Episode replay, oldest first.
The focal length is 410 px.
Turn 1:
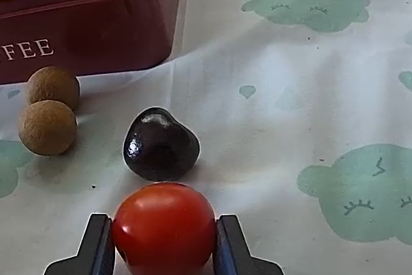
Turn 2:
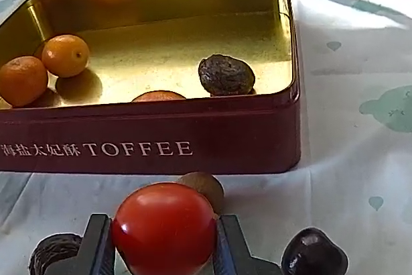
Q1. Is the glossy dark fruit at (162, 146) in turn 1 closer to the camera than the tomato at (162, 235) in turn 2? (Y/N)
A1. N

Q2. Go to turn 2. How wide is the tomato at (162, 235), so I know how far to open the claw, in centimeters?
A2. 2.9 centimetres

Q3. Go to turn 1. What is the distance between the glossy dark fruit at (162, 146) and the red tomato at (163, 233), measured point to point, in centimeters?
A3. 4.2 centimetres

